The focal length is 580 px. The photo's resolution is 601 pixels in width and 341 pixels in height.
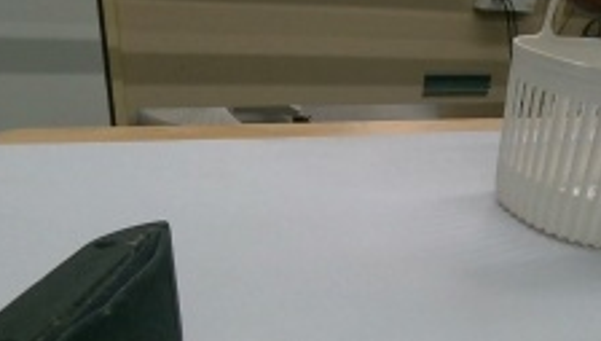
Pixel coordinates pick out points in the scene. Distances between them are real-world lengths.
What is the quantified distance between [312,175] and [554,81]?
0.547 ft

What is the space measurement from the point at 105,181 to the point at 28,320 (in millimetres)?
321

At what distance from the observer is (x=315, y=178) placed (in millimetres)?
391

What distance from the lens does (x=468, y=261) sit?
0.29 m

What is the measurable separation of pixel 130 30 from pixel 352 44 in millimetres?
531

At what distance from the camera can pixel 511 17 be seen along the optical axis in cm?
158.1

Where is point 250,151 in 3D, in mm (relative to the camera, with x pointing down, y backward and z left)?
(-13, -432, 34)

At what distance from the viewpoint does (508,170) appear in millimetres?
340

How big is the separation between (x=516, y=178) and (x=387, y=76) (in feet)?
4.22

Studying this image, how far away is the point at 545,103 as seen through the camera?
30.3 cm

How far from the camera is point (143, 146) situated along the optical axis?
1.426 ft

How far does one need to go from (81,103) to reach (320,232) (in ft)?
3.95

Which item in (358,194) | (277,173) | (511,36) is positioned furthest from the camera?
(511,36)

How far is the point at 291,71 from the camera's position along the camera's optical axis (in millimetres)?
1523

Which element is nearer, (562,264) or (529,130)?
(562,264)

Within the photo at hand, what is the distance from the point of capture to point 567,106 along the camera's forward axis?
29.3cm

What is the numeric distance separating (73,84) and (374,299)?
4.148ft

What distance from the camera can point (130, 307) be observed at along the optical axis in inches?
3.10

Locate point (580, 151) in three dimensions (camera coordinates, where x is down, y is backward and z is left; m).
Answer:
(-0.011, -0.294, -0.149)

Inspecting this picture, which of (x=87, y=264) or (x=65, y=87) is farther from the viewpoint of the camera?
(x=65, y=87)

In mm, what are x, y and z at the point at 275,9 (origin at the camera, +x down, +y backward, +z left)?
(-383, -1442, 54)

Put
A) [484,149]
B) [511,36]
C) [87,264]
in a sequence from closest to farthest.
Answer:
[87,264] < [484,149] < [511,36]

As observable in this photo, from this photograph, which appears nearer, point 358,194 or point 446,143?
point 358,194
